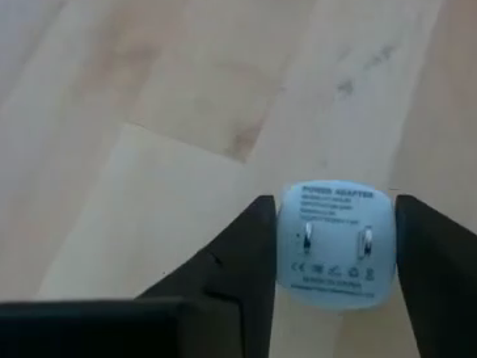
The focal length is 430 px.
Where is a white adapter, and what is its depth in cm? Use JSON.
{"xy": [336, 223], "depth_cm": 10.1}
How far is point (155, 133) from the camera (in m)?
0.148
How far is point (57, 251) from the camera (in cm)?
13.6
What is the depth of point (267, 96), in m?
0.152
